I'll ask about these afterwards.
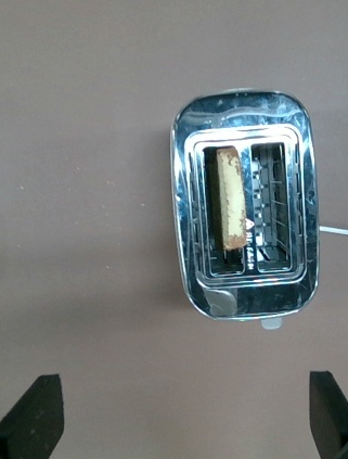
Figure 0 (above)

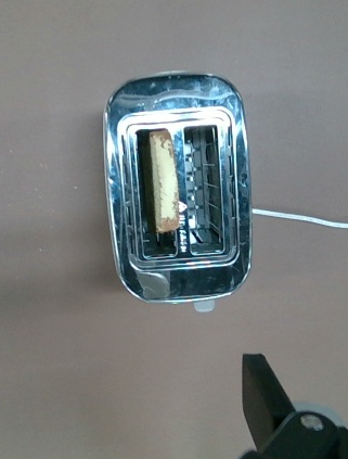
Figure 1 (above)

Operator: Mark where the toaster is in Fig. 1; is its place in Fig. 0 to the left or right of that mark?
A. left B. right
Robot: B.
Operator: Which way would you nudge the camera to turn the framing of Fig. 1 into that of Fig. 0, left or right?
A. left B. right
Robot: A.
